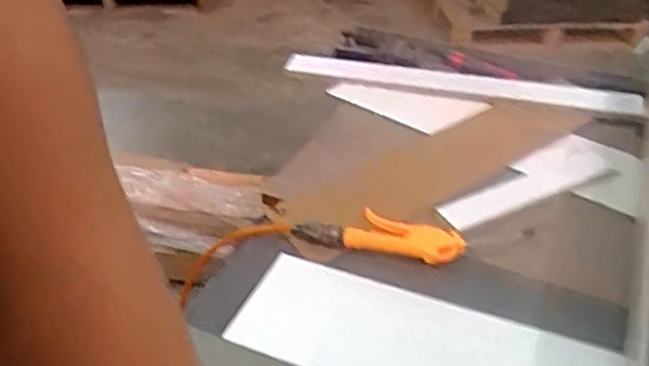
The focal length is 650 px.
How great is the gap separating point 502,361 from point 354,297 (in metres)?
0.166

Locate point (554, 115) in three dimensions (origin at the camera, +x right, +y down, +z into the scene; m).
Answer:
(0.367, -0.108, 1.043)

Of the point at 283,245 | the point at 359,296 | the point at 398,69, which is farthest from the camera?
the point at 398,69

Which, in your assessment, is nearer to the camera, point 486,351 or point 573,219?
point 486,351

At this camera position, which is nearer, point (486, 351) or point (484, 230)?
point (486, 351)

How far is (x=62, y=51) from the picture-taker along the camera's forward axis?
0.229 meters

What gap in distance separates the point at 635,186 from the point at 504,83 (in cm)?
27.9

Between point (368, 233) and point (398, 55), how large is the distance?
1.690 ft

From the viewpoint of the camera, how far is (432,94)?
1078 millimetres

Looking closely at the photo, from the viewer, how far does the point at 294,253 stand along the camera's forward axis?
2.526 ft

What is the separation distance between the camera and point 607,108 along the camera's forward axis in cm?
103.4

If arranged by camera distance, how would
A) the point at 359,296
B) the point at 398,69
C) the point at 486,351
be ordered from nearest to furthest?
1. the point at 486,351
2. the point at 359,296
3. the point at 398,69

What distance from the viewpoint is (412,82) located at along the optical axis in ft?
3.584

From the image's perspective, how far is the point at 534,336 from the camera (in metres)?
0.662

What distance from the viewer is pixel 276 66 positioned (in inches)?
111.27

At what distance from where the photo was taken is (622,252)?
0.762m

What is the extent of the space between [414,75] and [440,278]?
448mm

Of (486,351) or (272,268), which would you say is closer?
(486,351)

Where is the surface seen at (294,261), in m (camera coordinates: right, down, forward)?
(-0.034, 0.091, 0.755)

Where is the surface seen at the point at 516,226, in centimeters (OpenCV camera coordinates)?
(24.0, 5.5, 81.7)

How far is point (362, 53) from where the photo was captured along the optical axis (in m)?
1.243

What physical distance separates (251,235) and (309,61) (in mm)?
435

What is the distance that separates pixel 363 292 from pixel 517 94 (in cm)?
49.6
